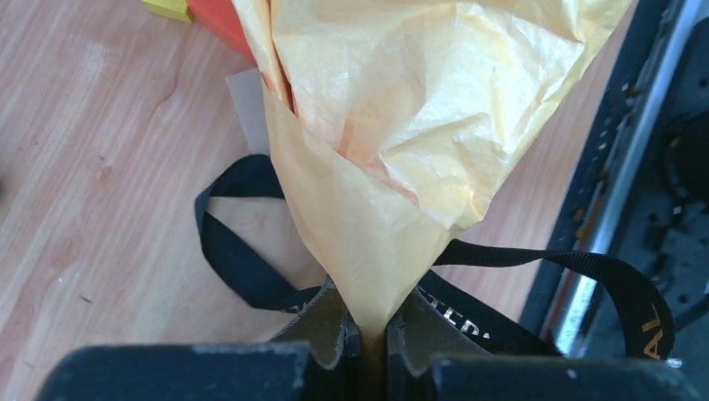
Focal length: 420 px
Q: distance between the spot at pixel (221, 237) and the paper cone at (426, 105)? No need to be exact. Answer in a sentence. The Euclidean distance from the spot at pixel (221, 237) to the paper cone at (426, 105) measures 7in.
Are the camera and the black strap at (241, 261) separated by more than 6.5in? Yes
Check which of the paper cone at (426, 105) and the spot at pixel (104, 129) is farther from the camera. Answer in a sentence. In this photo, of the paper cone at (426, 105) and the spot at pixel (104, 129), the more distant one is the spot at pixel (104, 129).
depth check: the spot at pixel (650, 5) beyond the spot at pixel (206, 315)? Yes
Find the depth of the spot at pixel (221, 237). No need to be exact. Answer in a sentence. The camera depth at the spot at pixel (221, 237) is 10in.
How far is the spot at pixel (100, 82) from me, looking through this camera? No need to be exact. Answer in a sentence. The spot at pixel (100, 82) lies at roughly 10in from the camera.
Depth of the spot at pixel (570, 307) from the viewer? No need to be exact. Answer in a sentence. The spot at pixel (570, 307) has a depth from the camera of 10in.
